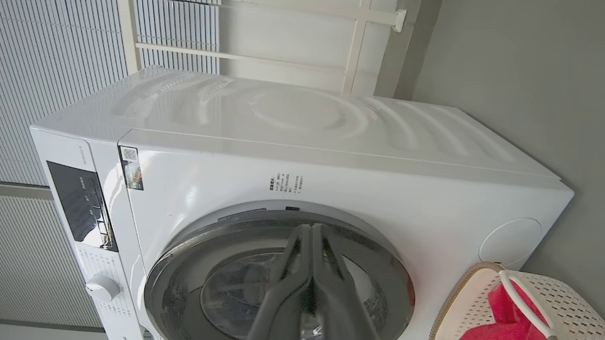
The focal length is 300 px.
- The railing at pixel (167,19) — depth?
A: 112.8 inches
B: 51.6 inches
- B
- distance from camera to the door at pixel (238,296)?
A: 5.0 inches
B: 10.8 inches
C: 23.3 inches
D: 50.4 inches
- C
- Depth estimate for the surface at (398,134), please.
A: 34.3 inches
B: 22.8 inches
- B
- How far is the surface at (586,104) from me, looking through this camera?
A: 12.2 inches
B: 19.9 inches
C: 7.4 inches
- B
